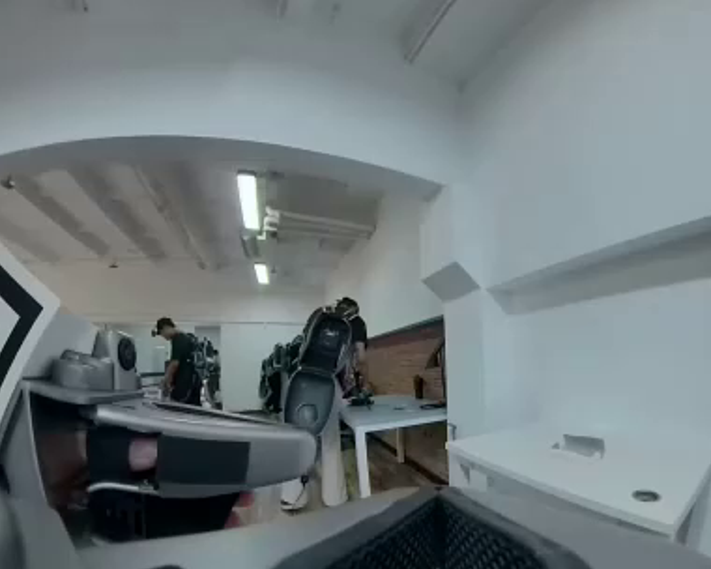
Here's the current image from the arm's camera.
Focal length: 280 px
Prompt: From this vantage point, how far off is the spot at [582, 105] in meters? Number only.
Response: 0.89

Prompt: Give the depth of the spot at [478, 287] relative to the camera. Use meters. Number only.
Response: 1.43

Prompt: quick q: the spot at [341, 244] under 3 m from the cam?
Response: No

